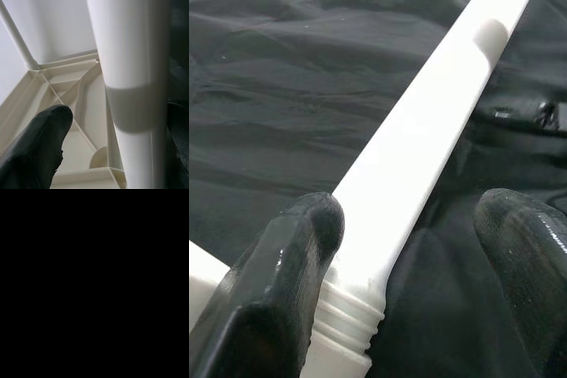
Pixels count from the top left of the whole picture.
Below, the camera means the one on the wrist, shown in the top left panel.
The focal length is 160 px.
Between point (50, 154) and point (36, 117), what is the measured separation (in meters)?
0.019

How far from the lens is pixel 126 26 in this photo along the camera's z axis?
0.059m

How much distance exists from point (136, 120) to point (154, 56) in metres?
0.034

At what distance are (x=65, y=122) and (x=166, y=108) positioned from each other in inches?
2.23

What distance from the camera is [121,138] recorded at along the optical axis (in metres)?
0.094

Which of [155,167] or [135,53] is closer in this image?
[135,53]

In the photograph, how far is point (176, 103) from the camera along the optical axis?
3.29 inches

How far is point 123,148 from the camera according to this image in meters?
0.101

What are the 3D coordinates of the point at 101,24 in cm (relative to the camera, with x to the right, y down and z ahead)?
(0.3, -2.8, 6.2)

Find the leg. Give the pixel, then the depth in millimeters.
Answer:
[130, 78], 69 millimeters

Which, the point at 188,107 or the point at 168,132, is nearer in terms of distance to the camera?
the point at 188,107

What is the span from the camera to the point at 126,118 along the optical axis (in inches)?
3.25

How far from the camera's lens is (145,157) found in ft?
0.315

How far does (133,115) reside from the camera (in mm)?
80

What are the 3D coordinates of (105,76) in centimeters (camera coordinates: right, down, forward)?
(0.5, -0.9, 7.7)

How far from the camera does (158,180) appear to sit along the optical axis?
11.1 centimetres

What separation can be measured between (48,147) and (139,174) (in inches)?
2.77

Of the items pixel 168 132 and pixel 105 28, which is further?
pixel 168 132
